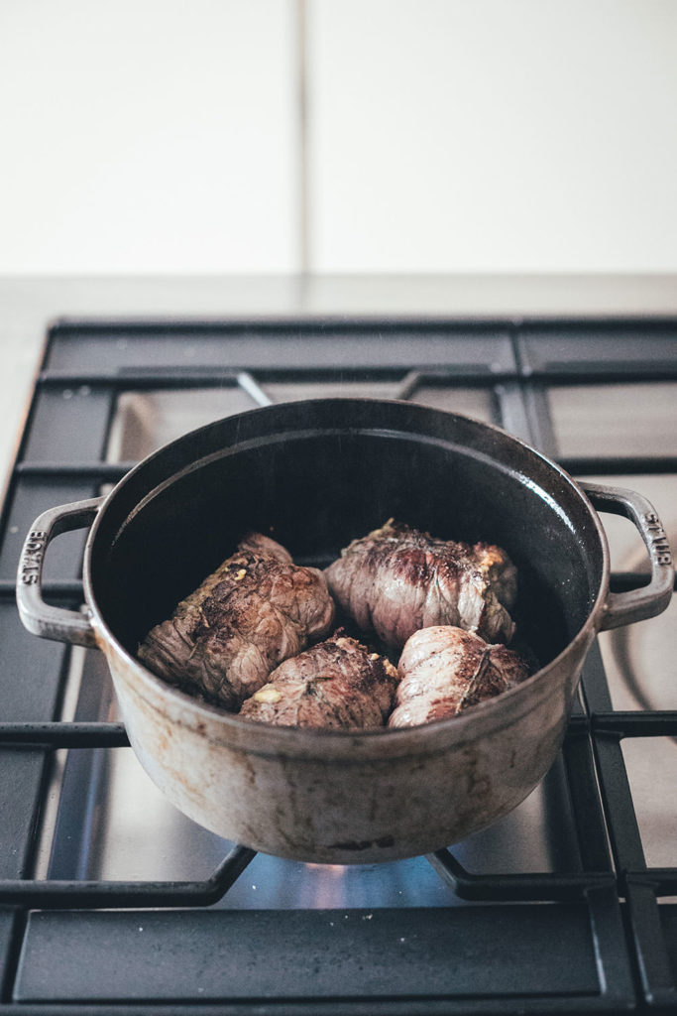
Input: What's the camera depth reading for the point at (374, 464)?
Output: 0.725 m
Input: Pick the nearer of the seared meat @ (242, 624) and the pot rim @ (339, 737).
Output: the pot rim
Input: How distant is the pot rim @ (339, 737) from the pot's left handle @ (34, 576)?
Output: 0.178 m
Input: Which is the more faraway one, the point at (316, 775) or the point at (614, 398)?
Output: the point at (614, 398)
